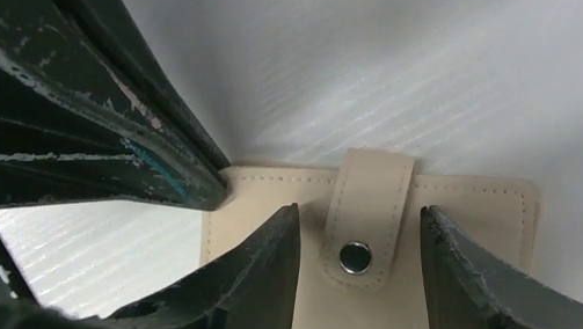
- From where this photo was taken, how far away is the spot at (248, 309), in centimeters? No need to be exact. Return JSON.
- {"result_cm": 8}
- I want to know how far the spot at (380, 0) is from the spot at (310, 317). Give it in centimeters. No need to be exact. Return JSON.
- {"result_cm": 11}
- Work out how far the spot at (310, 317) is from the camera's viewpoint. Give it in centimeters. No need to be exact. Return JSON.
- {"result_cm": 17}
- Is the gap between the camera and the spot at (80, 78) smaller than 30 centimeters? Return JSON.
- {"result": true}
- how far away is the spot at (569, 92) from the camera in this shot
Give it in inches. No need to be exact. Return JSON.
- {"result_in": 6}
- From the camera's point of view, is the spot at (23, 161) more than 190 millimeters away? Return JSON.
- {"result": false}
